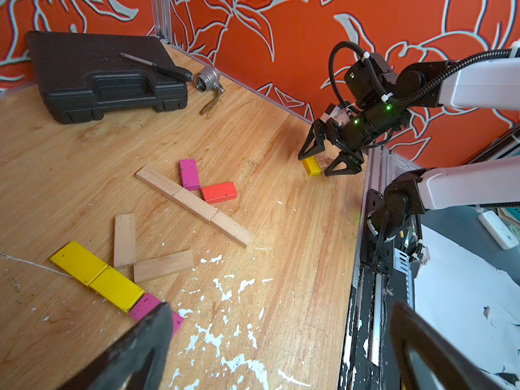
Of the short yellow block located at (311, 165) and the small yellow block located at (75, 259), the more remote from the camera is the short yellow block.
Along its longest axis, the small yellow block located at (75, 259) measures 5.9 cm.
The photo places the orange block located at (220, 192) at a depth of 41.0 cm.
